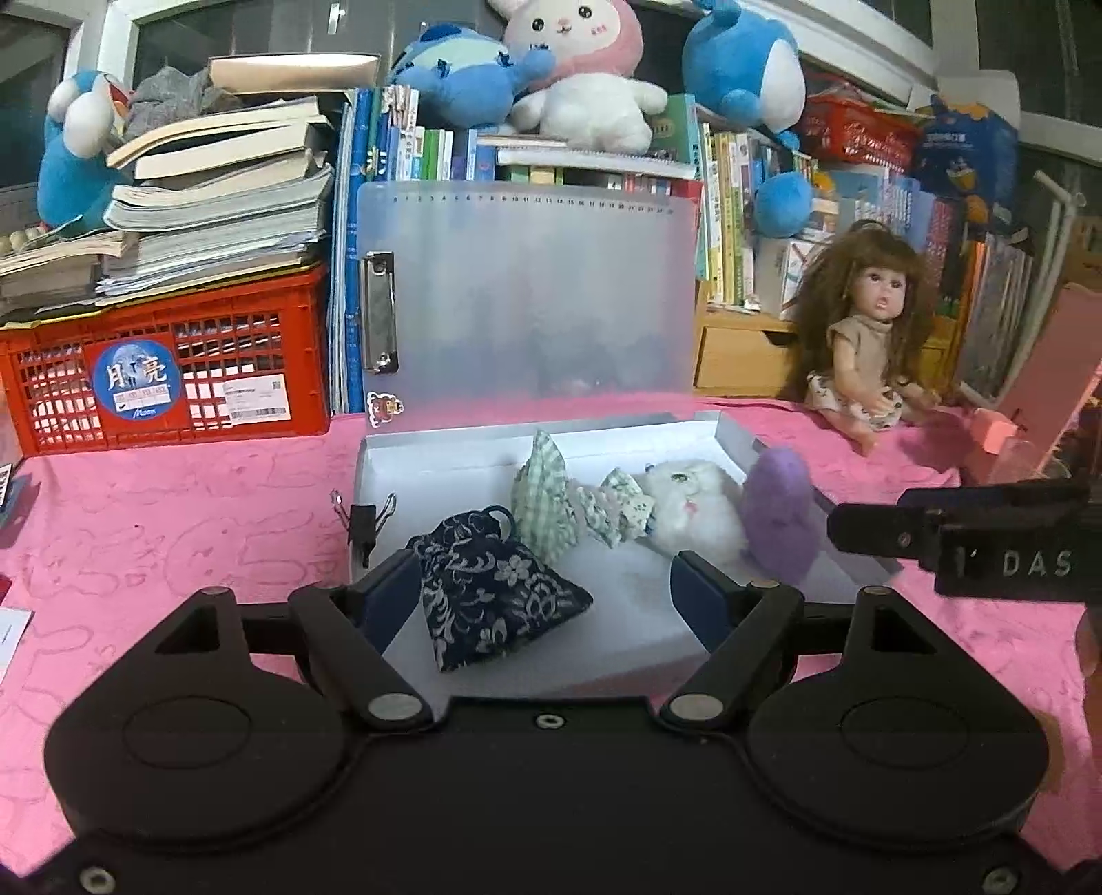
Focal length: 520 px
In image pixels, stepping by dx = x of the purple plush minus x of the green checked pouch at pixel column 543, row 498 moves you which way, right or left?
right
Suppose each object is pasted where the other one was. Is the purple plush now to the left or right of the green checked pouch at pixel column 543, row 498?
left
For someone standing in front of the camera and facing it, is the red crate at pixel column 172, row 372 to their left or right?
right
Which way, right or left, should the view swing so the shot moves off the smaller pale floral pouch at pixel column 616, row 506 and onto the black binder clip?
left
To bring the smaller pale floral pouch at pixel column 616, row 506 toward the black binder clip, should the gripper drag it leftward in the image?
yes
